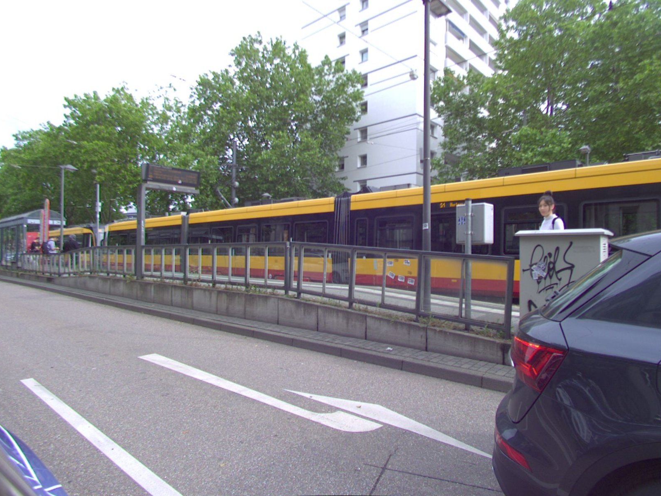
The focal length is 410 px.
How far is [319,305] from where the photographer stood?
259 inches

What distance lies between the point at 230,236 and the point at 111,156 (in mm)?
24681

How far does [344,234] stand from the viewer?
46.4 feet

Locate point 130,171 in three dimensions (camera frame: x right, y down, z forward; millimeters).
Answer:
(-19820, -7368, 41750)

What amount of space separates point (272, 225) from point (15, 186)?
58.8 meters

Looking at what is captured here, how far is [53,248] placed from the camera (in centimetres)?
1813

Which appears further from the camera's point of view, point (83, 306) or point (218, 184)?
point (218, 184)

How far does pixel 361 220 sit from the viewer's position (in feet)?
44.5

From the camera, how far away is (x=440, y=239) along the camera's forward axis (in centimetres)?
1453

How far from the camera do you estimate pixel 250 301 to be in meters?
7.84

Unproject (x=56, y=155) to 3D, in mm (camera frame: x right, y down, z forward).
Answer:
(-32113, -10590, 49632)

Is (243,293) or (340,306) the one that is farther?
(243,293)

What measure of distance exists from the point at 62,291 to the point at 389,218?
11.5 m

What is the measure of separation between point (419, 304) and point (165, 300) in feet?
21.3

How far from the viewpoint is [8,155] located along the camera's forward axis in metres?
50.3

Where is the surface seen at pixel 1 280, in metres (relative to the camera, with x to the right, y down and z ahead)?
(-16.64, 1.60, 21.52)

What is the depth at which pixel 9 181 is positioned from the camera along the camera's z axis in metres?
59.4

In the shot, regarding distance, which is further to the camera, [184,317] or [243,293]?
[184,317]

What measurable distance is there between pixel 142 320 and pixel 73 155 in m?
40.3

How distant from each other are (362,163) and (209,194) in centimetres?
1637

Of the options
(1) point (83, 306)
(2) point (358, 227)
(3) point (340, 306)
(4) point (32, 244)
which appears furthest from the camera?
(4) point (32, 244)

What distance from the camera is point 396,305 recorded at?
18.7 ft

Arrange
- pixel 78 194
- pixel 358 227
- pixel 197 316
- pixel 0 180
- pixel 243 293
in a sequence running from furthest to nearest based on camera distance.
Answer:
pixel 0 180 > pixel 78 194 > pixel 358 227 > pixel 197 316 > pixel 243 293
